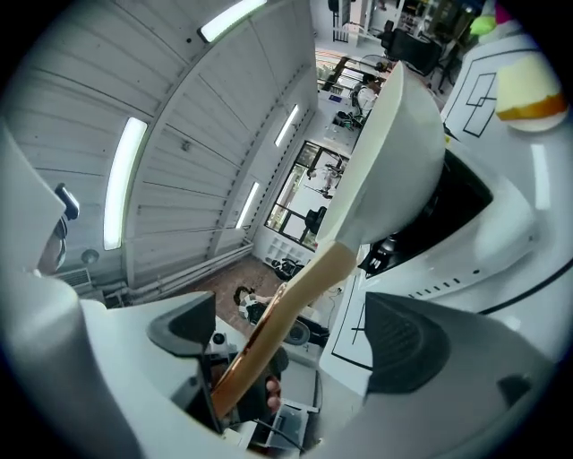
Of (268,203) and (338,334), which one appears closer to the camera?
(338,334)

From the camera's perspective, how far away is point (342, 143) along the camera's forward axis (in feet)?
10.774

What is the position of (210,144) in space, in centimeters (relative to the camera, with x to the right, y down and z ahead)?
(-117.1, -130.1, 174.5)

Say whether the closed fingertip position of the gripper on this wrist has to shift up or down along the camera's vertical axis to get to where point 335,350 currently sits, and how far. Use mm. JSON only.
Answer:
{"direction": "down", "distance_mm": 270}

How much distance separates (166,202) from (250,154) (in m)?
1.873

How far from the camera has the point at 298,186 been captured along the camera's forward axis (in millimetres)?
3790

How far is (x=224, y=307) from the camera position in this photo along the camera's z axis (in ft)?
7.305

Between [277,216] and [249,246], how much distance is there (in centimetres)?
127.2

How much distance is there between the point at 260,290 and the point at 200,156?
3079 millimetres

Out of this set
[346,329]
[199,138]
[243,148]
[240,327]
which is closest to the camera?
[346,329]

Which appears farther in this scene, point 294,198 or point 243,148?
point 294,198

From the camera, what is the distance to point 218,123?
163.0cm

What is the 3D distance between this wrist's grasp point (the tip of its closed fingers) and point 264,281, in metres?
3.825

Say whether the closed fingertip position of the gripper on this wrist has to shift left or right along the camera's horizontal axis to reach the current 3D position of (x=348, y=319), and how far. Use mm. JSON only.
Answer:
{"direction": "right", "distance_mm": 180}

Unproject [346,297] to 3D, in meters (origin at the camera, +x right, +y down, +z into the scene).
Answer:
(0.195, 0.224, 0.394)

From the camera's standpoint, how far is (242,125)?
205.0cm

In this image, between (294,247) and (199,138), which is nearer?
(199,138)

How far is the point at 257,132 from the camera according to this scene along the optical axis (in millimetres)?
2510

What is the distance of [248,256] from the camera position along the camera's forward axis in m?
4.478

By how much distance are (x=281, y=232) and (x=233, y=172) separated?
2.128 metres

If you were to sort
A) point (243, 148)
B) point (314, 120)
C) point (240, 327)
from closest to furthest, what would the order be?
point (240, 327)
point (243, 148)
point (314, 120)

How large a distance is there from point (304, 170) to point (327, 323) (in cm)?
368.6

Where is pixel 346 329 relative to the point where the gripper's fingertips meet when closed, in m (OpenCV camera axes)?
(0.167, 0.218, 0.191)

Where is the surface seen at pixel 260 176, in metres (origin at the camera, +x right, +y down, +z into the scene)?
(-0.702, -1.450, 3.568)

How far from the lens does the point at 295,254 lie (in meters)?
3.925

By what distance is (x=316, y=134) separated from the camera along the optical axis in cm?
363.0

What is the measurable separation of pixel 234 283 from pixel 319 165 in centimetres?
398.7
